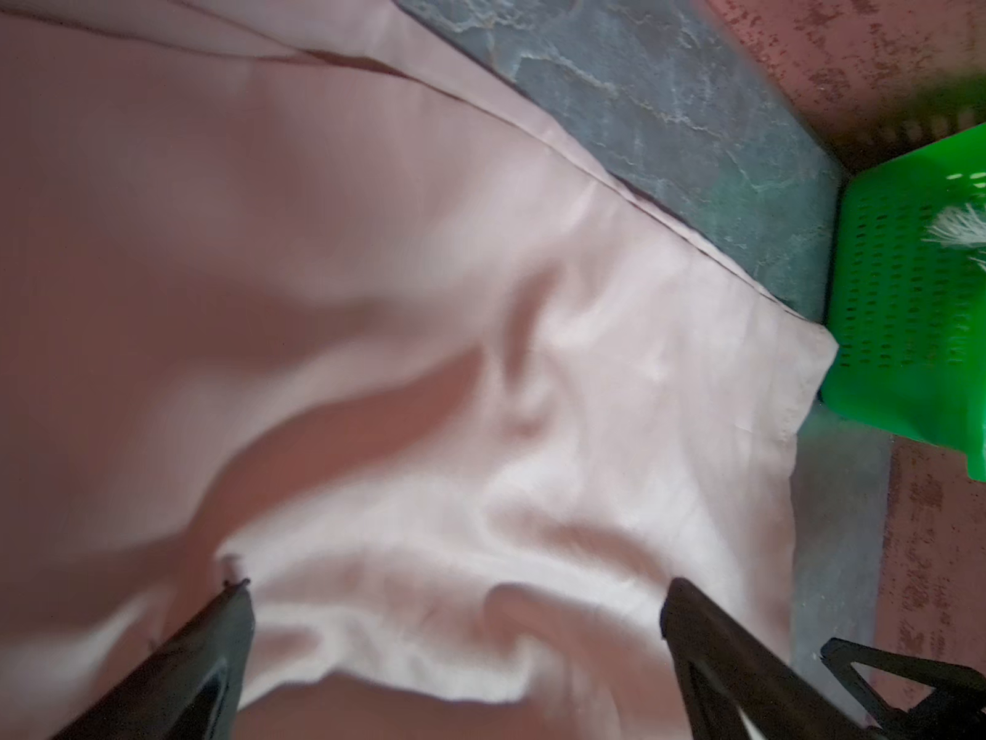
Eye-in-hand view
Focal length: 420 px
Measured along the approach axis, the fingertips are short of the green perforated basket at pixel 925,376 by 7.8 in.
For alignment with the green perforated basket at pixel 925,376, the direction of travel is right.
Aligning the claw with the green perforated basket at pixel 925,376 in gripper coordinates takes 13.4 in right and 2.0 in down.
